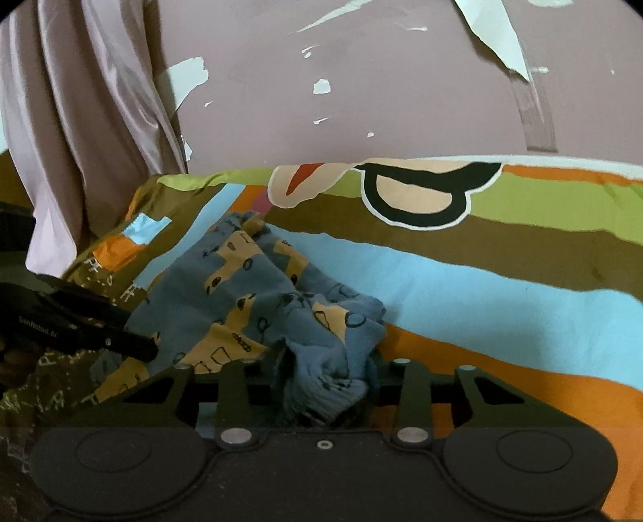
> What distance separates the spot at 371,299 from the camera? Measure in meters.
approx. 0.172 m
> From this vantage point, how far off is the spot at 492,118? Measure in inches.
approx. 11.6 in
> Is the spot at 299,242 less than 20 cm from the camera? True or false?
false
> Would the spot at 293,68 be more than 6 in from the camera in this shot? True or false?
true
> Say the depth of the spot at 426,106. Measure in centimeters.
approx. 32.3 cm
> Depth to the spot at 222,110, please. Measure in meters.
approx. 0.441 m
